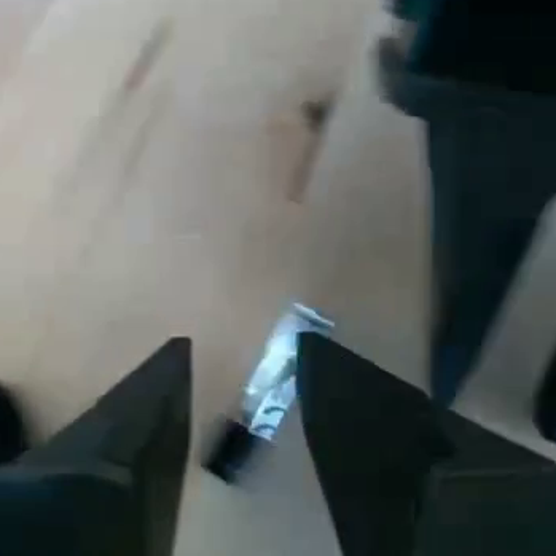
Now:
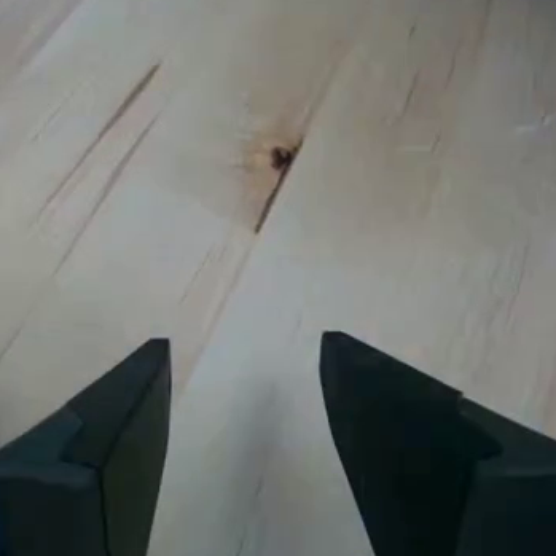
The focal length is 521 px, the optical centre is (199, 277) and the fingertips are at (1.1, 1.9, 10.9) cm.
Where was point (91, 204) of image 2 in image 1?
[109, 192]
